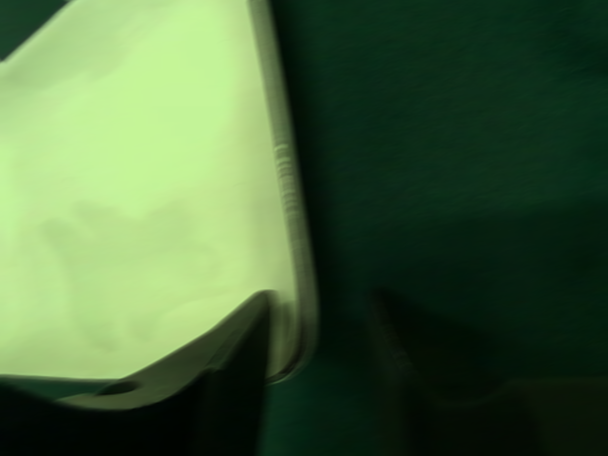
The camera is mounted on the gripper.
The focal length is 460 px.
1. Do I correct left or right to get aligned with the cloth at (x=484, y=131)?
Right, no doubt.
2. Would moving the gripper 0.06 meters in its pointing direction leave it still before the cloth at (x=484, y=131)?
no
